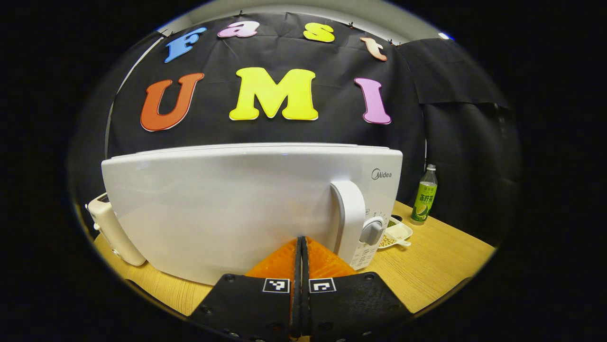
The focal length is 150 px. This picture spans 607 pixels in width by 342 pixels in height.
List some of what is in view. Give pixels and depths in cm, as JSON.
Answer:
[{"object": "microwave door", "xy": [227, 209], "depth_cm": 11.7}]

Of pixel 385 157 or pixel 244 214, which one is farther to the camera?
pixel 385 157

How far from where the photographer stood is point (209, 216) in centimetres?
11.4

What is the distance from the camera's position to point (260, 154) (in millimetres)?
113

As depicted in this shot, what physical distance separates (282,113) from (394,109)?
22.58 inches

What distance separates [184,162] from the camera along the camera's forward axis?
0.323 ft

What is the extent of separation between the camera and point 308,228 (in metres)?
0.14

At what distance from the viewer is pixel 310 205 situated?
0.443 ft

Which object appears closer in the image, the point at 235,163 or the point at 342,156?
the point at 235,163

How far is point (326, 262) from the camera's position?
9.4 cm

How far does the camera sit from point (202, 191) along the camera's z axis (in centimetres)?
10.8

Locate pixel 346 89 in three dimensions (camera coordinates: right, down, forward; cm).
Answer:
(20.1, -42.4, 56.0)

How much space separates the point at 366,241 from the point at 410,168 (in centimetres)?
74.5

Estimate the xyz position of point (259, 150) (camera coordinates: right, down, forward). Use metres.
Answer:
(-0.033, -0.020, 0.113)

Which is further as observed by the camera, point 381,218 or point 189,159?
point 381,218

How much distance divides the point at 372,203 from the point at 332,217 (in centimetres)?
5.1

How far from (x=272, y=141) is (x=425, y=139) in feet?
2.92

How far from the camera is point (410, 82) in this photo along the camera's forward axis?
1.985 feet
